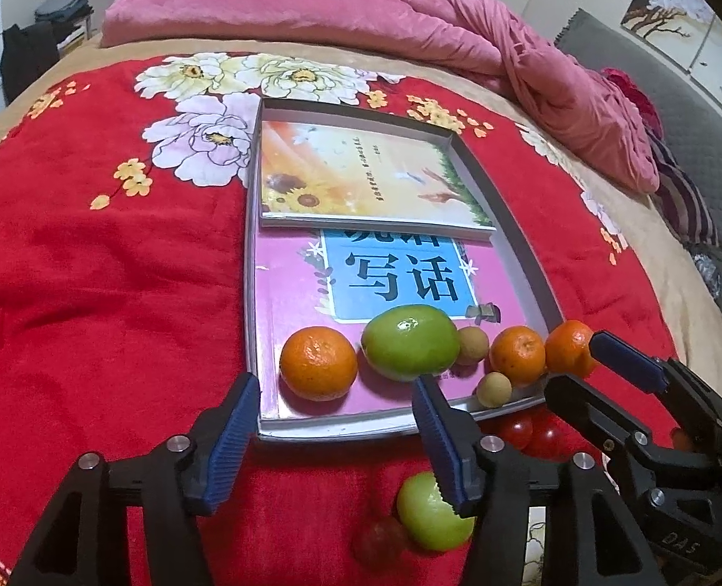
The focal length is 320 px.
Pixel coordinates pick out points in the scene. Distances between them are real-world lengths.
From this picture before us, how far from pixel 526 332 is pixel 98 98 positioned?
0.49 meters

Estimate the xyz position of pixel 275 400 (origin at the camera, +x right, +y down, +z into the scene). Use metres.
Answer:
(-0.044, 0.056, 0.159)

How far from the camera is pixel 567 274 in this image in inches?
11.73

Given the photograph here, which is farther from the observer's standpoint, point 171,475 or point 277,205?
point 277,205

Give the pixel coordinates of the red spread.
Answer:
[82, 278]

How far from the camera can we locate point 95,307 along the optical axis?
0.16m

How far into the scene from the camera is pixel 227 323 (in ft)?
0.58

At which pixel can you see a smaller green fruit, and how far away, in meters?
[437,515], 0.133 meters

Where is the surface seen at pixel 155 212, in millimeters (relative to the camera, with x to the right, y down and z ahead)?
(-142, -57, 189)

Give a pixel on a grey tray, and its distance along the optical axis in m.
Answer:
(524, 251), 0.262 m

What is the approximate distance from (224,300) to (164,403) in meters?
0.07

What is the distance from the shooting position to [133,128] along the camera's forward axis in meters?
0.23

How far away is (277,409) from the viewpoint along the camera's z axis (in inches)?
6.19

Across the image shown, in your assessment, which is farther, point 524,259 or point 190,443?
point 524,259

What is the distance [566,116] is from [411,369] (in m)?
0.68

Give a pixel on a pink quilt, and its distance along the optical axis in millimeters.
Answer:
(451,37), 547 millimeters

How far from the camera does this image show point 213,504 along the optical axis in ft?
0.19

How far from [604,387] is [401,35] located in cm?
69.9

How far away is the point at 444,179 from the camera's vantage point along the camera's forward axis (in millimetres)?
309

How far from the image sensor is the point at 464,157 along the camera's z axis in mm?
329

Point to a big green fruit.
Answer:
(410, 342)

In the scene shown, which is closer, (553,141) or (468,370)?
(468,370)
